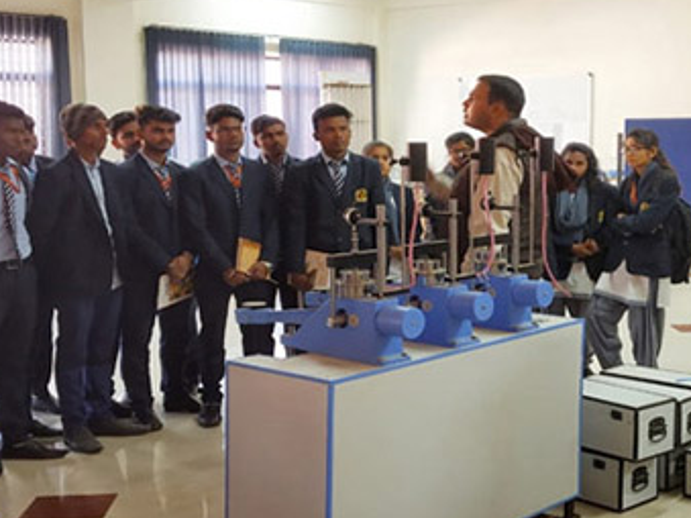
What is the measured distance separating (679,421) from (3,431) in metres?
2.64

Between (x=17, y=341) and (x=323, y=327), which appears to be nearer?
(x=323, y=327)

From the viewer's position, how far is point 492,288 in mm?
3160

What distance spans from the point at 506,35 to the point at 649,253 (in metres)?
6.83

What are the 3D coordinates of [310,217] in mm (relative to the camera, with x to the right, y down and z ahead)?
(-152, -184, 4440)

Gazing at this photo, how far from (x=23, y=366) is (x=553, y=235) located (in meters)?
2.39

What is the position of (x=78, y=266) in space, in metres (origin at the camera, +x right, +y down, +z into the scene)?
(-1.08, 0.03, 4.11)

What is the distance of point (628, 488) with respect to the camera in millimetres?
3499

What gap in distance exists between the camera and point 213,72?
32.2ft

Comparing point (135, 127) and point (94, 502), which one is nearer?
point (94, 502)

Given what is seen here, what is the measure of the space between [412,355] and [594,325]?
7.05 ft

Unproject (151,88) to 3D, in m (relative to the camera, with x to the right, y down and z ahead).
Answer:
(-1.73, -1.53, 9.06)

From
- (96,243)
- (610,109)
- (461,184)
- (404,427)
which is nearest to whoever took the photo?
(404,427)

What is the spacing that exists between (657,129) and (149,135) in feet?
21.6

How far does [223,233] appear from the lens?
4.54 metres

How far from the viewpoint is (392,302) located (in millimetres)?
2733

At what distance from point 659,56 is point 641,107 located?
526 millimetres

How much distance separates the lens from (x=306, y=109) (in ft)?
35.6

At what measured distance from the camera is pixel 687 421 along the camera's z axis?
3690 millimetres

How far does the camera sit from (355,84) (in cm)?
1151

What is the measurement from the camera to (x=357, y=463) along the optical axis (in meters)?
2.61

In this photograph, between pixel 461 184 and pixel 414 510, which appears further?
pixel 461 184

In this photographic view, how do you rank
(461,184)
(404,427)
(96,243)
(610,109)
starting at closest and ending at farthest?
(404,427), (461,184), (96,243), (610,109)
